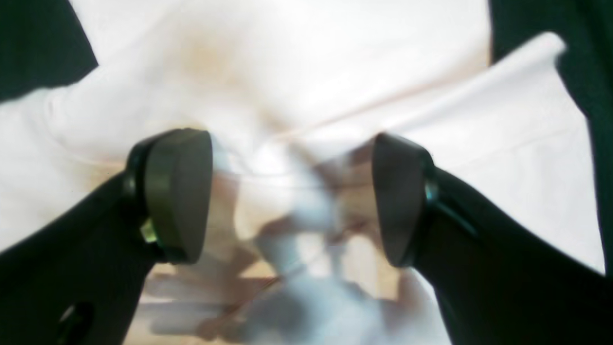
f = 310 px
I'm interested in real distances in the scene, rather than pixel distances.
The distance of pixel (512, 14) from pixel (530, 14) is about 0.8 centimeters.
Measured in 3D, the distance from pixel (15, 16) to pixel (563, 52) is 25.6 centimeters.
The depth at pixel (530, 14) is 14.7 centimeters.
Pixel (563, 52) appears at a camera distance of 14.7 centimeters.
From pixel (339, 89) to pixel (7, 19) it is 16.0 centimeters.
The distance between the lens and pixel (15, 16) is 13.7 centimeters.
